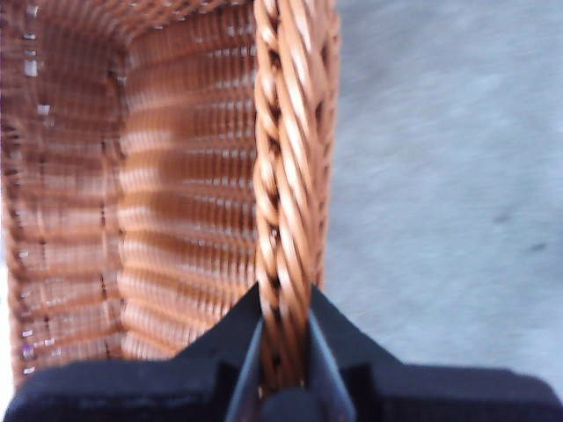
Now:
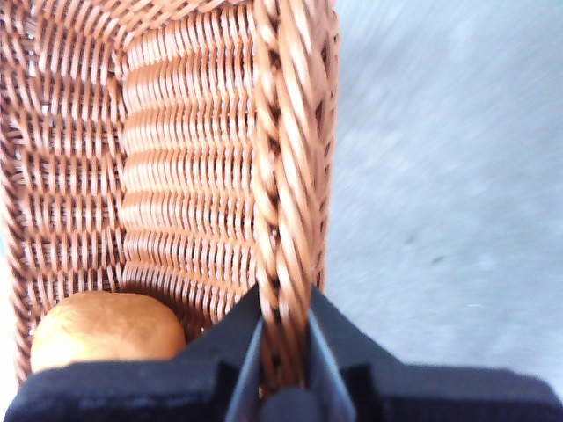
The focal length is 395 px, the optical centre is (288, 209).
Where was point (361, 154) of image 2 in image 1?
[444, 99]
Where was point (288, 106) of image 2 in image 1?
moved
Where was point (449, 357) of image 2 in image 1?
[533, 366]
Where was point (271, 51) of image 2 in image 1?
moved
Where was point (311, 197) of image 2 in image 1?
moved
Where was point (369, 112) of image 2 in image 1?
[461, 41]
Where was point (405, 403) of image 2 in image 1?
on the gripper
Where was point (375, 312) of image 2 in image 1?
[442, 303]
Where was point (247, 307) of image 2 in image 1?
on the gripper
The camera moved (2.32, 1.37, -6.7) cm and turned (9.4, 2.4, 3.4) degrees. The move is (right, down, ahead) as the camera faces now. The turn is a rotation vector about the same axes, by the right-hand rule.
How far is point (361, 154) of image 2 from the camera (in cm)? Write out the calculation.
In image 1: (444, 99)
Lens distortion: small
Corrected for the turn = (444, 99) rotated by (-9.4, -2.4, -3.4) degrees = (416, 159)
Shift in x = 416 - 361 = 55 px
Pixels from centre = 416 - 288 = 128 px
Depth = (focal length · move right - pixels from centre · move ahead) / shift = (395 · 2.32 - 128 · (-6.7)) / 55 = (916.4 - (-857.6)) / 55 = 1774 / 55 = 32.3 cm
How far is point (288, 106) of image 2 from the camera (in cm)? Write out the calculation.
In image 1: it moved, so can't triangulate
Depth by eye ≈ 9.1 cm
